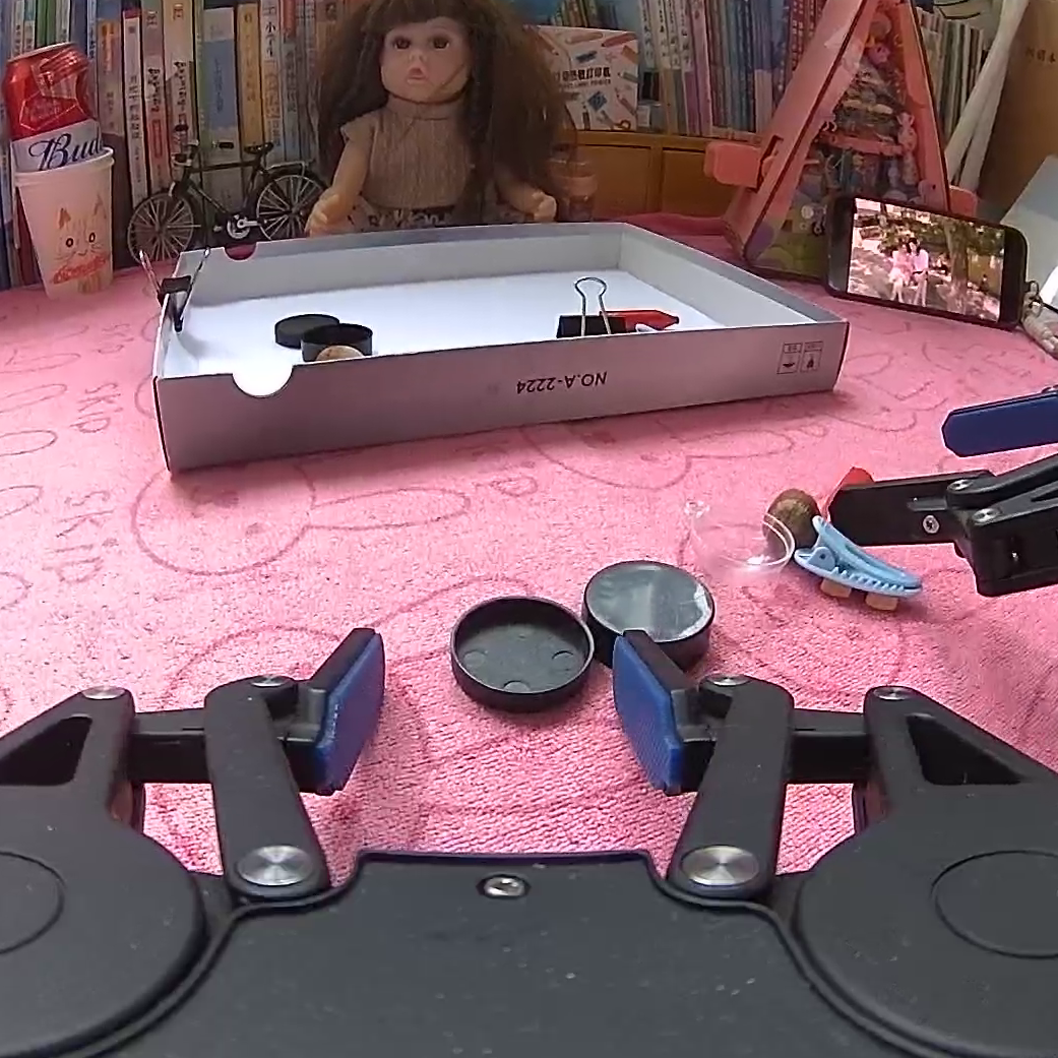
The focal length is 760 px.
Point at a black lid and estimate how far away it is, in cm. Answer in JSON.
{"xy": [658, 600], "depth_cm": 18.4}
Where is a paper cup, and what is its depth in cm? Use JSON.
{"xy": [64, 204], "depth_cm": 43.2}
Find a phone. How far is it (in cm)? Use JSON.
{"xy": [900, 255], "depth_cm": 48.8}
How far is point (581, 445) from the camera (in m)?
0.279
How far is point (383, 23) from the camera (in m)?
0.463
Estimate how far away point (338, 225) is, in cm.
50.8
